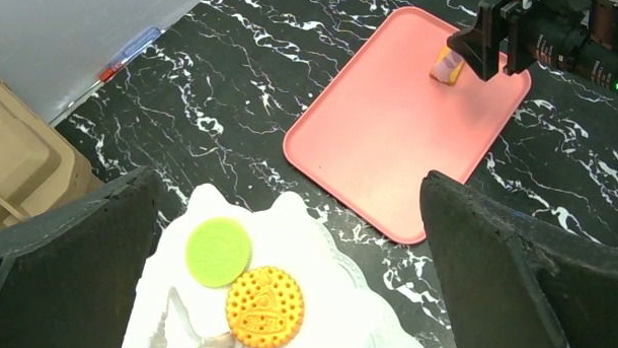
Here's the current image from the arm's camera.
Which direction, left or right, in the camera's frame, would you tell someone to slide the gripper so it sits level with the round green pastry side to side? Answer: left
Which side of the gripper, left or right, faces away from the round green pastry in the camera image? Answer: right
